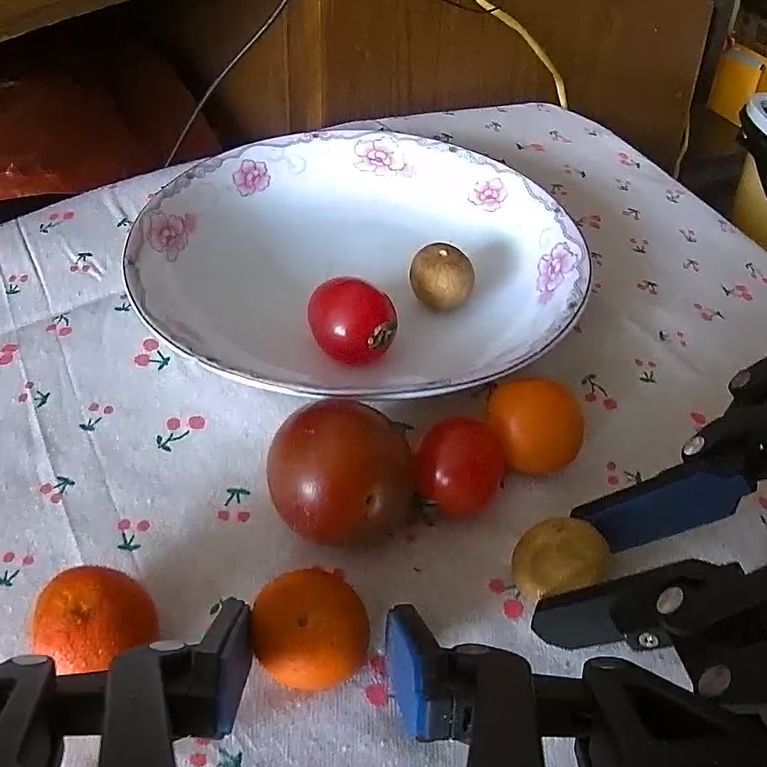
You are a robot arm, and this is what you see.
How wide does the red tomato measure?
3.3 centimeters
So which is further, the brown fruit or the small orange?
The brown fruit
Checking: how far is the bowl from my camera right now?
23.8 centimeters
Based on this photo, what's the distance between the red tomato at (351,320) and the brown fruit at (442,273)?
4.5 centimeters
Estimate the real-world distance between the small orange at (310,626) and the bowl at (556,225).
19.8 centimeters
